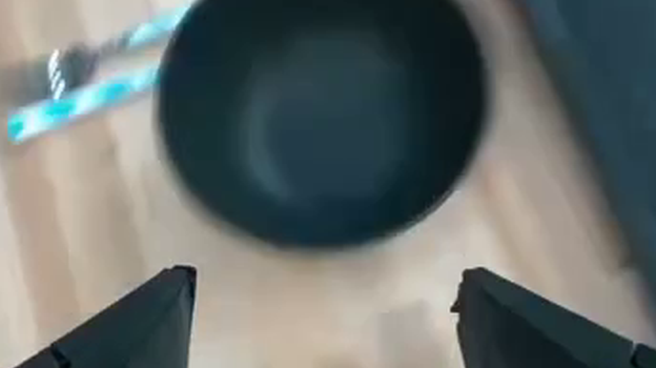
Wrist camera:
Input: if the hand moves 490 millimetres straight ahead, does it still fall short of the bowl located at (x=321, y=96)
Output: Nope.
